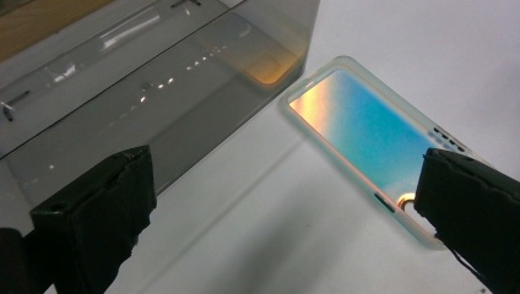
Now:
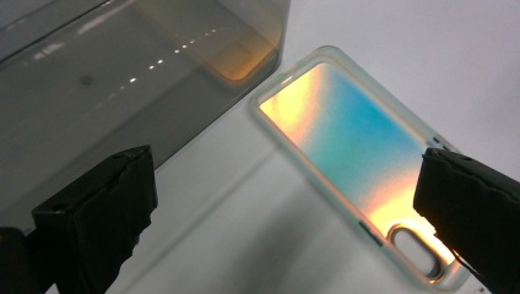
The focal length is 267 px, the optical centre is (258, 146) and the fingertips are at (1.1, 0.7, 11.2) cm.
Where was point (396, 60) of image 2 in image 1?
[400, 66]
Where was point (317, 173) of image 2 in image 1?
[339, 156]
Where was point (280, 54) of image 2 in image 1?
[304, 64]
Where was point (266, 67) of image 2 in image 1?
[293, 74]
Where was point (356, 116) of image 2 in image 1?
[368, 113]
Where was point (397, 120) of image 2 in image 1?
[403, 115]
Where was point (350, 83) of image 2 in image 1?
[362, 86]
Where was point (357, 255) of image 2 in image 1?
[373, 221]
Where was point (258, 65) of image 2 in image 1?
[286, 72]
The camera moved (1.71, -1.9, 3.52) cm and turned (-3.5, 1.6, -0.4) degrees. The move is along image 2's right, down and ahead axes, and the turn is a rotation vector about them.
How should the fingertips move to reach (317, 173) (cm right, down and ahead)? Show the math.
Match in image 1: (339, 156)
Lens distortion: small
With the camera's turn undone = (339, 156) rotated by (3.5, -1.6, 0.4) degrees = (331, 140)
Disparity in y = 140 - 173 = -33 px
Pixels from centre = 140 - 146 = -6 px
Depth = (focal length × move down - pixels from centre × move ahead) / disparity = (267 × (-1.9) - (-6) × 3.52) / (-33) = (-507.3 - (-21.12)) / (-33) = -486.18 / (-33) = 14.7 cm
Right of the camera = (x - centre x) × depth / focal length = (317 - 258) × 14.7 / 267 = 3.2 cm
Down from the camera = (y - centre y) × depth / focal length = (173 - 146) × 14.7 / 267 = 1.5 cm
From the fingertips = (right, down, depth) - fingertips = (3.2, 1.5, 14.7) - (1.1, 0.7, 11.2) = (2.1, 0.8, 3.5) cm
Between the fingers? no
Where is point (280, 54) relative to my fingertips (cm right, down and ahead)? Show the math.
Match in image 1: (304, 64)
Lens distortion: small
With the camera's turn undone = (304, 64) rotated by (3.5, -1.6, 0.4) degrees = (298, 47)
Disparity in x = 298 - 280 = 18 px
Pixels from centre = 298 - 258 = 40 px
Depth = (focal length × move right - pixels from centre × move ahead) / disparity = (267 × 1.71 - 40 × 3.52) / 18 = (456.57 - 140.8) / 18 = 315.77 / 18 = 17.5 cm
Right of the camera = (x - centre x) × depth / focal length = (280 - 258) × 17.5 / 267 = 1.4 cm
Down from the camera = (y - centre y) × depth / focal length = (54 - 146) × 17.5 / 267 = -6.0 cm
From the fingertips = (right, down, depth) - fingertips = (1.4, -6.0, 17.5) - (1.1, 0.7, 11.2) = (0.3, -6.7, 6.3) cm
Between the fingers? no
